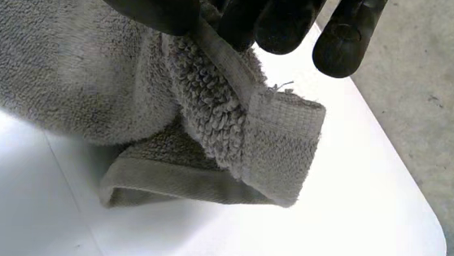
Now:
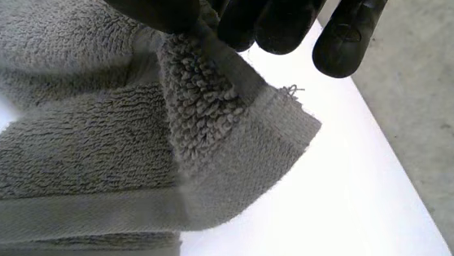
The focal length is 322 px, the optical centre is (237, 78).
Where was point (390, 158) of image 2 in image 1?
[379, 134]
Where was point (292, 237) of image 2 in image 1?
[288, 228]
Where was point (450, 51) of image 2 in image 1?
[436, 22]
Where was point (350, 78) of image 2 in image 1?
hidden
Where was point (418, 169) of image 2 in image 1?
[406, 144]
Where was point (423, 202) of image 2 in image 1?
[412, 176]
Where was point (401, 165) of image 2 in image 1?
[389, 141]
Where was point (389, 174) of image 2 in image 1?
[378, 150]
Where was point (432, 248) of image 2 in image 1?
[423, 220]
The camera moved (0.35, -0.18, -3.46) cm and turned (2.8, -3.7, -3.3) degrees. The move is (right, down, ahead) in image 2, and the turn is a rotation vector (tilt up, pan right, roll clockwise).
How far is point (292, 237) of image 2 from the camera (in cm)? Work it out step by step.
In image 1: (288, 228)
Lens distortion: small
Without the rotation = (288, 228) rotated by (-2.8, 3.7, 3.3) degrees = (302, 253)
Disparity in y = 253 - 237 = 16 px
Pixels from centre = 253 - 78 = 175 px
Depth = (focal length · move down - pixels from centre · move ahead) / disparity = (322 · (-0.18) - 175 · (-3.46)) / 16 = (-57.96 - (-605.5)) / 16 = 547.54 / 16 = 34.2 cm
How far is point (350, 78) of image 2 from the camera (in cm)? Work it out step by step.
In image 1: hidden, so can't triangulate
Depth ≈ 66.4 cm
